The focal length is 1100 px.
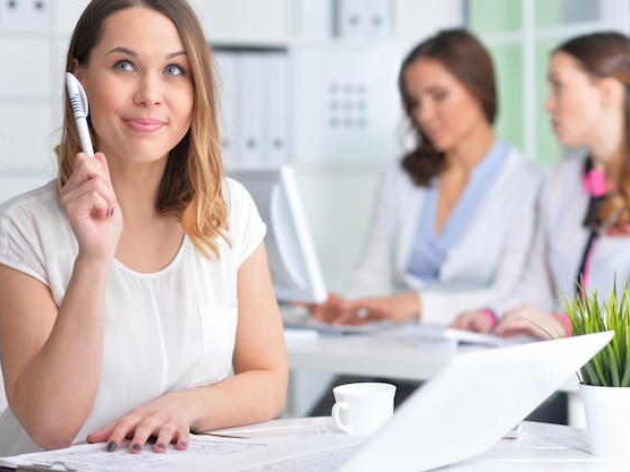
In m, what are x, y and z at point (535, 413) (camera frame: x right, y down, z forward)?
(0.53, 0.43, 2.67)

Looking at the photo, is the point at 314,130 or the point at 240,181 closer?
the point at 240,181

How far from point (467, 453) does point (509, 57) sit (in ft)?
9.94

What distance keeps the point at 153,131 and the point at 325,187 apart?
2.33m

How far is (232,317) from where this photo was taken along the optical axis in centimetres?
172

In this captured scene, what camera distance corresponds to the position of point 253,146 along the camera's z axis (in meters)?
3.68

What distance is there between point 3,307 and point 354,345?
3.42 feet

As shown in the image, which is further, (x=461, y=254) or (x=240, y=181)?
(x=461, y=254)

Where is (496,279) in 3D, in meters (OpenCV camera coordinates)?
(0.50, 0.12, 3.01)

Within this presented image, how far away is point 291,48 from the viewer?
381cm

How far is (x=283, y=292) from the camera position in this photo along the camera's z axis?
259cm

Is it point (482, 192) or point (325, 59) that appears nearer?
point (482, 192)

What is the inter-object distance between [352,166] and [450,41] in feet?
2.56

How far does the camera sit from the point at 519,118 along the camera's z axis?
13.3ft

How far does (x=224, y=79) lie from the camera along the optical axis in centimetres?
351

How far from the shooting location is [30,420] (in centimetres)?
148

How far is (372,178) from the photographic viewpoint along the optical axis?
3.99 meters

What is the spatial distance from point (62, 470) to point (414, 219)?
6.97 feet

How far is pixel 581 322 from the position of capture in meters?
1.38

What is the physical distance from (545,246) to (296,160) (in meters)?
1.14

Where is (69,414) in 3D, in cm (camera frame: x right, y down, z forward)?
(-33, 24, 148)

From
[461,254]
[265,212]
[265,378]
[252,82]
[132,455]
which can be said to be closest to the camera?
[132,455]

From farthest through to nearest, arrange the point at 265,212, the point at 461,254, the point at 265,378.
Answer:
the point at 461,254, the point at 265,212, the point at 265,378
